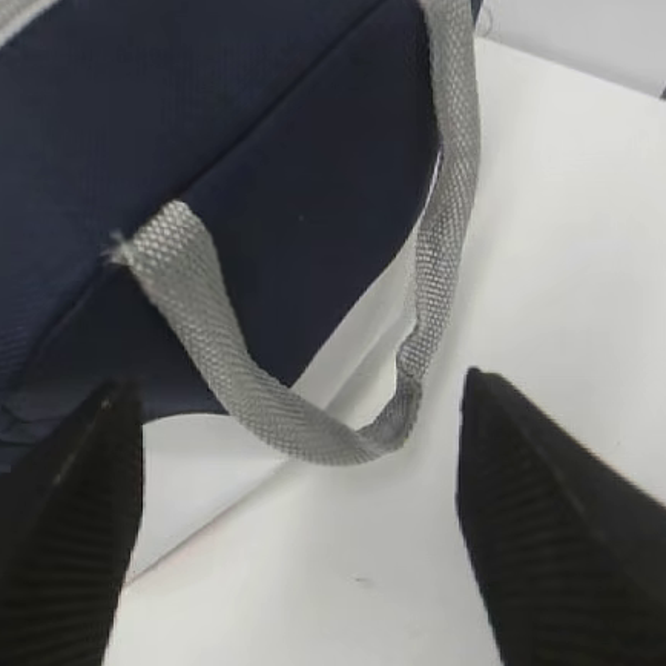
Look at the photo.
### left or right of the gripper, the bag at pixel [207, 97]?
Left.

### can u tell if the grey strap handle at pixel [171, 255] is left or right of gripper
Left.

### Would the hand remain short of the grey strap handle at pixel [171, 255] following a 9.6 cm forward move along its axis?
No.

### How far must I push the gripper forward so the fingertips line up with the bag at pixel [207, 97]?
66 mm.

